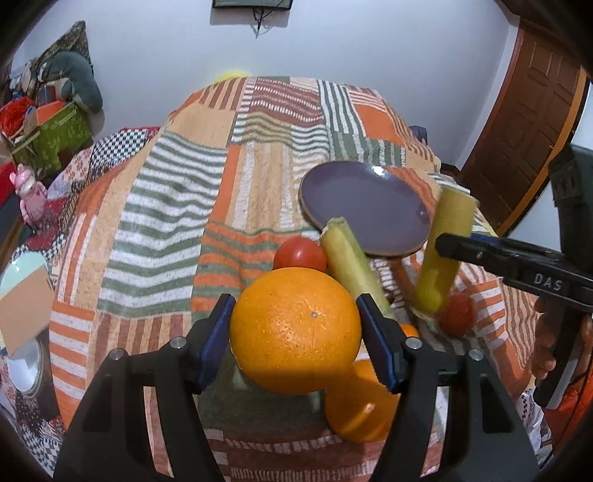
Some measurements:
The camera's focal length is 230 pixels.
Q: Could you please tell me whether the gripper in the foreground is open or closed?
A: The gripper is partly open, with its jaws on either side of an orange.
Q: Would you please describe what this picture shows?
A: A black gripper is around an orange above a bed with a striped patchwork cover, where a dark round plate and other produce-like items lie, while another gripper device held by a hand is at the right.
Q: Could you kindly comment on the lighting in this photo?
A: The room is lit well enough to see the objects clearly, though the corners of the image are darker.
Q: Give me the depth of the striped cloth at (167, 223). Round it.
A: 10 inches.
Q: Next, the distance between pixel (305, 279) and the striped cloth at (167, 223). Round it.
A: 9 inches.
